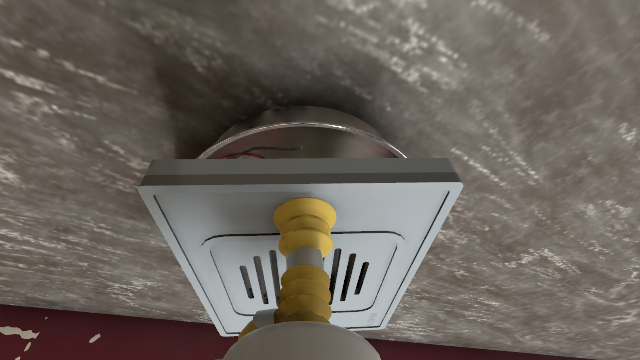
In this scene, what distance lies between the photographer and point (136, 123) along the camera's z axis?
0.598 ft

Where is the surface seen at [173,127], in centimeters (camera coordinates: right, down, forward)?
(-8.9, -3.2, 18.6)

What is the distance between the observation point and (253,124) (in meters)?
0.15

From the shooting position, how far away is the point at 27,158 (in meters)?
0.20

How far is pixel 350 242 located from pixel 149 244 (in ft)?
0.71

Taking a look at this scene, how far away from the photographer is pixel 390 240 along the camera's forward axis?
139mm

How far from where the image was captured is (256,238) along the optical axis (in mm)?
130

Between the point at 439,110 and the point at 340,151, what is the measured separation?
65mm

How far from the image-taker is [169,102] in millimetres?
173

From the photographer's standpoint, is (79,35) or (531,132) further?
(531,132)

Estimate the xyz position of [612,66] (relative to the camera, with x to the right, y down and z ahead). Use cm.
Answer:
(16.4, -6.4, 17.2)

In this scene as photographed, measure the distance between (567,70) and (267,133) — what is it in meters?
0.17

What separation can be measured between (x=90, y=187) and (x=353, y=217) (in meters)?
0.20

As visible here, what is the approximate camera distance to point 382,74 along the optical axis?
0.552 feet

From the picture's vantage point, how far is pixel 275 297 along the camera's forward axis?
0.581 feet

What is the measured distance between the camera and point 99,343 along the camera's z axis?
1.178 ft

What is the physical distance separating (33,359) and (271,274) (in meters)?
0.36

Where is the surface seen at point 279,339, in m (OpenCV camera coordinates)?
(-0.008, 0.033, 0.063)

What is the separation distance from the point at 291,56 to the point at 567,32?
0.14 m

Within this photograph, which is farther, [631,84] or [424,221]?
[631,84]

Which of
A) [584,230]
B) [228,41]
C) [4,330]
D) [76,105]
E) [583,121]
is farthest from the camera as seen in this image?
[4,330]

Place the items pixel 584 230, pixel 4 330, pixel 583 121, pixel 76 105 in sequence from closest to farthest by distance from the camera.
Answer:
pixel 76 105 < pixel 583 121 < pixel 584 230 < pixel 4 330

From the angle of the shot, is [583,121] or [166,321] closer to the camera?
[583,121]
